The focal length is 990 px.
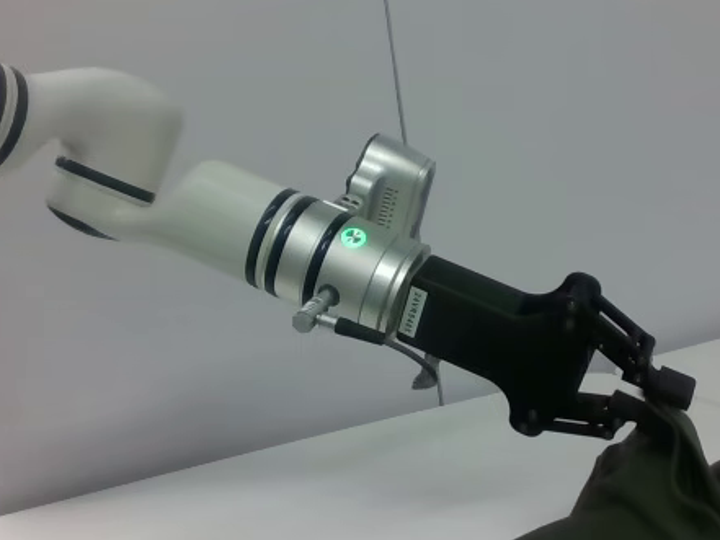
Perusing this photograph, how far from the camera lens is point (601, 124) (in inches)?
37.52

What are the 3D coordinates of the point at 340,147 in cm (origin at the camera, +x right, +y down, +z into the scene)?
(-1.7, -10.8, 87.1)

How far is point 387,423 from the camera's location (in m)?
0.88

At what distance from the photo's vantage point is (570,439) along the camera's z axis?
755mm

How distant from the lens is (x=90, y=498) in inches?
31.48

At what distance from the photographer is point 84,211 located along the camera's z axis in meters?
0.58

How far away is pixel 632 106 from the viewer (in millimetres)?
962

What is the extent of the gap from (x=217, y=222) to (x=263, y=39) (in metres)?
0.33

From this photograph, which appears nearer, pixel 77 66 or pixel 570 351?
pixel 570 351

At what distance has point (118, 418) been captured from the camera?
832mm

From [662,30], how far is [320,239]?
56.8cm

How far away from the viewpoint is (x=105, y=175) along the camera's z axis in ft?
1.89

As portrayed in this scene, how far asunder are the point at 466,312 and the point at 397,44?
0.41 metres

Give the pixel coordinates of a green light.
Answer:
(355, 237)

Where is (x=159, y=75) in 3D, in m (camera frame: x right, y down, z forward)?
(-0.164, -0.159, 0.812)

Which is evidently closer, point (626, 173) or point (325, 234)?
point (325, 234)

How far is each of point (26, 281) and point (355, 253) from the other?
37.1 centimetres

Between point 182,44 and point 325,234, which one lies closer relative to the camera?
point 325,234
